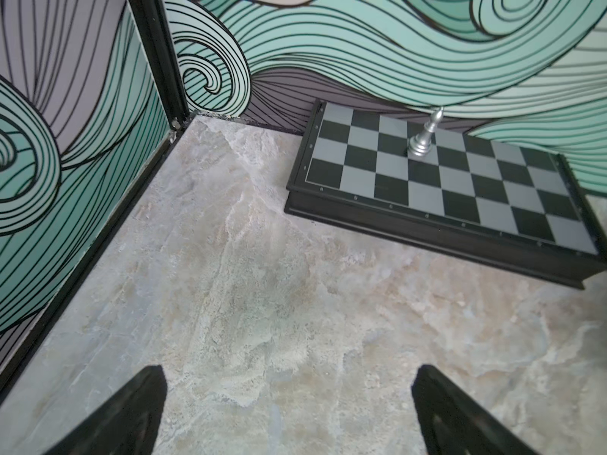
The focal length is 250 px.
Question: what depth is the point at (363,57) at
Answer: It's 35.1 centimetres away.

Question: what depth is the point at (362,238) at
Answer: It's 29.9 centimetres away.

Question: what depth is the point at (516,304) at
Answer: It's 27.7 centimetres away.

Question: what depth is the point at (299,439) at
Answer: It's 19.5 centimetres away.

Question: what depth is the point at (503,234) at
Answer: It's 28.5 centimetres away.

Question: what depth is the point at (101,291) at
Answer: It's 24.0 centimetres away.

